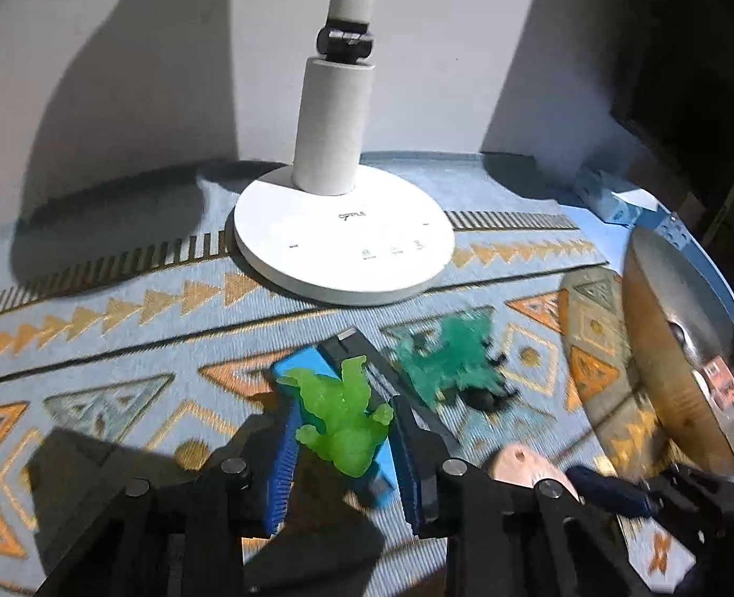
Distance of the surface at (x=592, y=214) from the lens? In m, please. 0.416 meters
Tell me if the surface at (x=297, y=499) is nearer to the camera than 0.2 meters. Yes
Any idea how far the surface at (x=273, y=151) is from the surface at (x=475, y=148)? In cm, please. 23.1 centimeters
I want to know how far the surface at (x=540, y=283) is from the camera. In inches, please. 9.8 inches
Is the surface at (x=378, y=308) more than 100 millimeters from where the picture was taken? Yes
